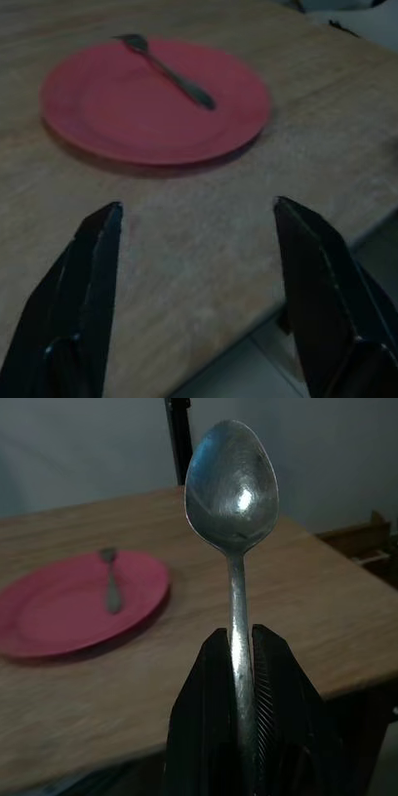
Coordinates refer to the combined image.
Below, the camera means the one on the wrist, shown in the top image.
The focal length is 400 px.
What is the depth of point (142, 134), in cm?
32.8
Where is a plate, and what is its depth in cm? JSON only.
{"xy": [154, 101], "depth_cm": 36.4}
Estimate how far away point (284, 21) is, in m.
0.540
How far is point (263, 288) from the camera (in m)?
0.223
